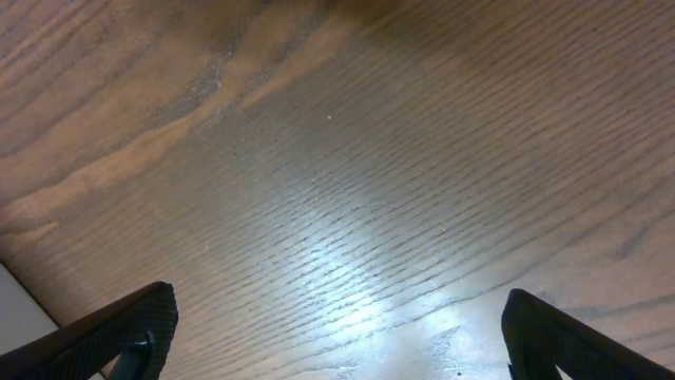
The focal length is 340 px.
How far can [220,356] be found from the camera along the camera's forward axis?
235mm

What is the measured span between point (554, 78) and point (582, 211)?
2.97 inches

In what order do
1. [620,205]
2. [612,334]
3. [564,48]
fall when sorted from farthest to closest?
[612,334], [620,205], [564,48]

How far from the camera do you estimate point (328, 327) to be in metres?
0.222

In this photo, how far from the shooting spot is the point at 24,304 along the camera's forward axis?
0.225 metres

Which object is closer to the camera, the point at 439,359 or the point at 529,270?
the point at 529,270

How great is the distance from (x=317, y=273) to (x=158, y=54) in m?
0.151

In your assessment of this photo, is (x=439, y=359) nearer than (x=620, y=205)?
No

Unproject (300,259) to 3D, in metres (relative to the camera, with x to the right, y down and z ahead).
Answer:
(-0.021, 0.043, 0.208)

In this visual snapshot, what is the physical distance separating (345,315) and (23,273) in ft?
0.706

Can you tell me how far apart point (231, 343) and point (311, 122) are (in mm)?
159

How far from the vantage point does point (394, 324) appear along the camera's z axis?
218 mm

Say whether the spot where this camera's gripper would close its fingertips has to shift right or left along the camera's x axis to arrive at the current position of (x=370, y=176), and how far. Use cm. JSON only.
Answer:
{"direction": "right", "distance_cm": 2.0}

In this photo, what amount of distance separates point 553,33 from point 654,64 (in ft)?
0.169

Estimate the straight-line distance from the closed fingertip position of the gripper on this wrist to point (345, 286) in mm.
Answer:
120

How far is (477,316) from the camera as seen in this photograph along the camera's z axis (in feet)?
0.695

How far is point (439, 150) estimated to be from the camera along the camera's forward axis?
7.22 inches

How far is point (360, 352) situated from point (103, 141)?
204 mm

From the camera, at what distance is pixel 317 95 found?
0.180m

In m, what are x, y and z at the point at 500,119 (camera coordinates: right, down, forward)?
(0.086, -0.036, 0.177)

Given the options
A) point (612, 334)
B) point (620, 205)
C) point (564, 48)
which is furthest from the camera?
point (612, 334)

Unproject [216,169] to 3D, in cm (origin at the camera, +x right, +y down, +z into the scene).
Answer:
(-6.7, -1.1, 19.5)

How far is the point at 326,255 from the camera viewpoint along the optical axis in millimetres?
207

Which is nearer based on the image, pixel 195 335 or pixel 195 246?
pixel 195 246

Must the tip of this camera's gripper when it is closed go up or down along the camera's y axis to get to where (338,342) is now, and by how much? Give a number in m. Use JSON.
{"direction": "down", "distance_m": 0.067}

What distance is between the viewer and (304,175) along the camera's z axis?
19.3cm

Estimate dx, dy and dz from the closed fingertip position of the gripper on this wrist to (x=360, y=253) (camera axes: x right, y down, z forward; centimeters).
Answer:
(1.6, 0.4, 11.0)
